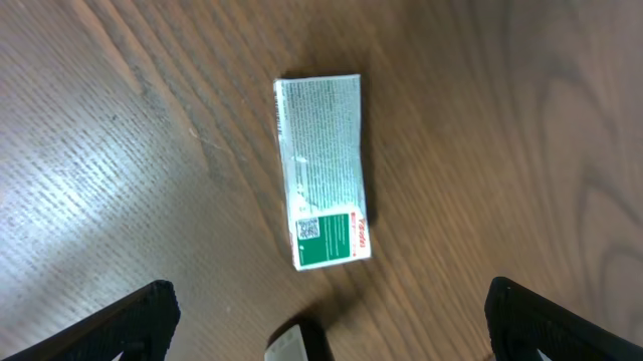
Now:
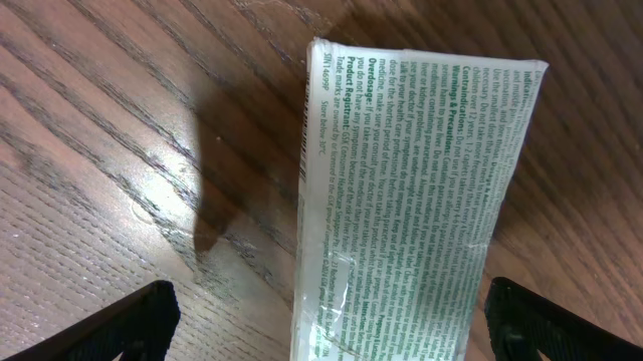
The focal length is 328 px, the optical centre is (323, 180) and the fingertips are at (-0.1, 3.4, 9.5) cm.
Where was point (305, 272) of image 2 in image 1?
[288, 171]
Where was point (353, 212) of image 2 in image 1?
[302, 139]
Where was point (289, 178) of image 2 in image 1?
[271, 127]
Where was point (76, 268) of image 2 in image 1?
[146, 154]
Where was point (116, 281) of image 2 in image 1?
[166, 166]
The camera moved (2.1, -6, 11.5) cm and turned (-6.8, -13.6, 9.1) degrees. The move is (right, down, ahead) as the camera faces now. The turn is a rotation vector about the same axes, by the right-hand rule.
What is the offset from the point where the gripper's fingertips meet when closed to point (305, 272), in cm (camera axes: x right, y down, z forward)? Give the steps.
Match in image 1: (288, 171)
Lens distortion: small
Corrected for the turn = (288, 171) rotated by (6.8, 13.6, -9.1) degrees = (362, 131)
Shift in y = 131 - 272 = -141 px
Pixels from centre = 131 - 180 = -49 px
Depth = (focal length · move down - pixels from centre · move ahead) / shift = (328 · (-6) - (-49) · 11.5) / (-141) = (-1968 - (-563.5)) / (-141) = -1404.5 / (-141) = 10.0 cm
Right of the camera = (x - centre x) · depth / focal length = (305 - 323) · 10.0 / 328 = -0.5 cm
Down from the camera = (y - centre y) · depth / focal length = (272 - 180) · 10.0 / 328 = 2.8 cm
From the fingertips = (right, down, depth) - fingertips = (-0.5, 2.8, 10.0) - (-0.1, 3.4, 9.5) = (-0.4, -0.6, 0.5) cm
Is that point where the fingertips would close? maybe
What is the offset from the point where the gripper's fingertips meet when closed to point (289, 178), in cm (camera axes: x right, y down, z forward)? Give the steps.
Match in image 1: (271, 127)
Lens distortion: small
Corrected for the turn = (271, 127) rotated by (6.8, 13.6, -9.1) degrees = (338, 90)
Shift in y = 90 - 178 = -88 px
Pixels from centre = 90 - 180 = -90 px
Depth = (focal length · move down - pixels from centre · move ahead) / shift = (328 · (-6) - (-90) · 11.5) / (-88) = (-1968 - (-1035)) / (-88) = -933 / (-88) = 10.6 cm
Right of the camera = (x - centre x) · depth / focal length = (289 - 323) · 10.6 / 328 = -1.1 cm
Down from the camera = (y - centre y) · depth / focal length = (178 - 180) · 10.6 / 328 = -0.1 cm
From the fingertips = (right, down, depth) - fingertips = (-1.1, -0.1, 10.6) - (-0.1, 3.4, 9.5) = (-1.0, -3.5, 1.1) cm
Is that point where the fingertips would close? no
